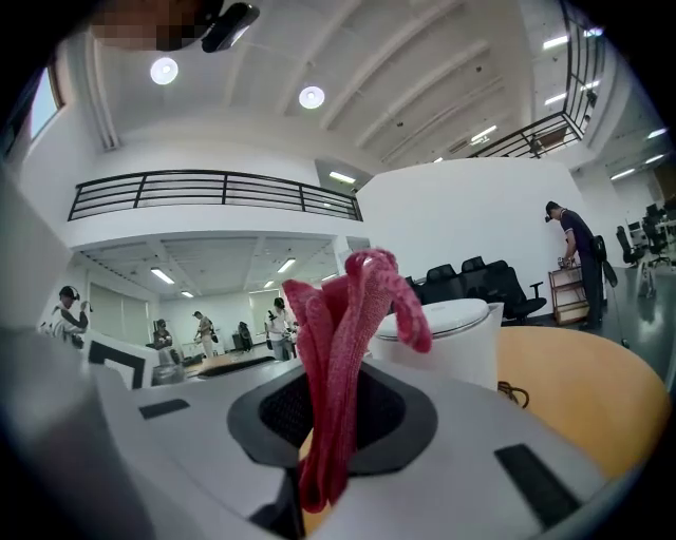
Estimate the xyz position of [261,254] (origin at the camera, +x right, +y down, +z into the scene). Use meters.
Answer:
(-1.756, -0.514, 3.581)

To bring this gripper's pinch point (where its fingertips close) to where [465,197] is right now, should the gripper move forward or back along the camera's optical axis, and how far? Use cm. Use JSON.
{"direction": "forward", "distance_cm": 191.8}

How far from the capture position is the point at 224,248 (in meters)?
2.853

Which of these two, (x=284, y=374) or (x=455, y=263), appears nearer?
(x=284, y=374)

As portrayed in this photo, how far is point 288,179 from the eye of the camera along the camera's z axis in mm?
3185

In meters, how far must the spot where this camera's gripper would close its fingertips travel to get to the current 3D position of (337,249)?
3.331

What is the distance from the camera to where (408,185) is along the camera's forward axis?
2776 mm

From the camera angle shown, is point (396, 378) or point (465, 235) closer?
point (396, 378)

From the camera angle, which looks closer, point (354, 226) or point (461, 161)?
point (461, 161)

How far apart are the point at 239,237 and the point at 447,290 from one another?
344.1cm

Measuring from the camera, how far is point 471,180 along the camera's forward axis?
1.896 meters

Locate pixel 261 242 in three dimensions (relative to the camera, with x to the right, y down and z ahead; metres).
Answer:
(-1.519, -0.705, 3.075)

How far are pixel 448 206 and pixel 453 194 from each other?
0.224m

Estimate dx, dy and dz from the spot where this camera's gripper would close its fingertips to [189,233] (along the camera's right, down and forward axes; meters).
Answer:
(-2.218, -0.707, 1.787)

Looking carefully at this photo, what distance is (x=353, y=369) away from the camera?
0.270 feet

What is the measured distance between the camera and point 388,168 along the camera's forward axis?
5.402 m

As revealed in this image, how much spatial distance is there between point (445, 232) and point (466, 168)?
1201 millimetres

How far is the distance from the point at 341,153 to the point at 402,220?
3.174m

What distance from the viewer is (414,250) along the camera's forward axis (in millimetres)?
2835

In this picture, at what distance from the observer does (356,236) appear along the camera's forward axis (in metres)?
3.599

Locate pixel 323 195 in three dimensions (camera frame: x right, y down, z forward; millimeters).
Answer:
(-275, -1920, 3547)

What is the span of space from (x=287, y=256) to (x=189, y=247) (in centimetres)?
229.1

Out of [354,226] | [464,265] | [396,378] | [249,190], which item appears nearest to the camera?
[396,378]

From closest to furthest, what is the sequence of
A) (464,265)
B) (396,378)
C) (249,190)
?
(396,378) < (464,265) < (249,190)

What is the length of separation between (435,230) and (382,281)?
10.047 ft

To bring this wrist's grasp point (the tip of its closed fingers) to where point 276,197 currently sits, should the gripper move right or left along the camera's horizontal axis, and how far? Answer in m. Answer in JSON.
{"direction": "left", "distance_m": 1.170}

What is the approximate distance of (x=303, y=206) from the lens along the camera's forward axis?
10.306 ft
